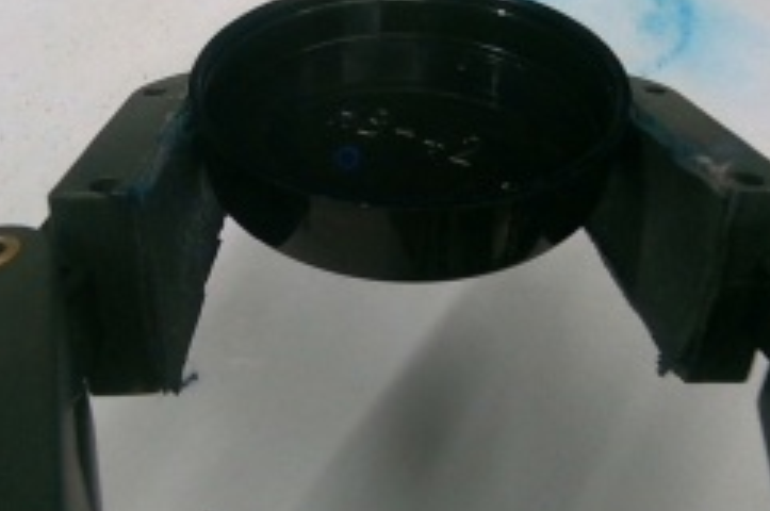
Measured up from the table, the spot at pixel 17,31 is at 0 centimetres.
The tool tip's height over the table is 5 centimetres.
